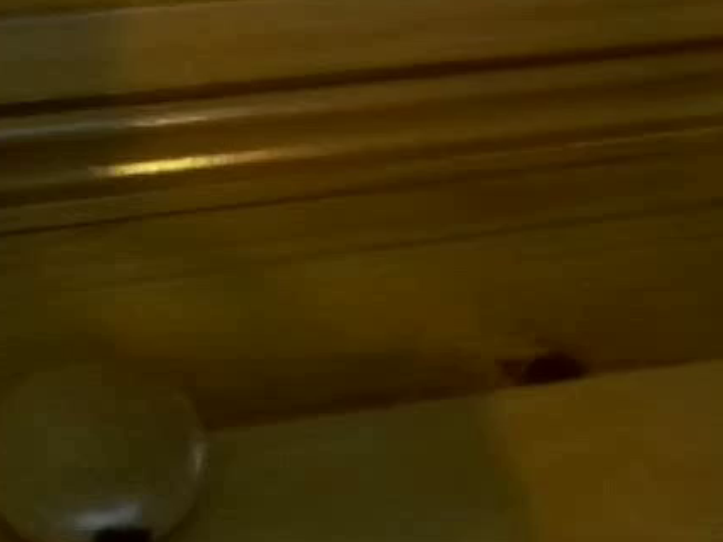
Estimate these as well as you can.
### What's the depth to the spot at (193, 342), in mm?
277 mm

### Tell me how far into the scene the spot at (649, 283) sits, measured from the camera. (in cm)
31.3 cm

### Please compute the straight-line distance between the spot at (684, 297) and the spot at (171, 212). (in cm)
12.7 cm

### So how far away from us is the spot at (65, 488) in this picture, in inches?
9.3 in

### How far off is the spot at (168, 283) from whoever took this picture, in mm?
287 mm

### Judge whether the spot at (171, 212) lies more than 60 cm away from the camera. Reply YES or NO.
NO

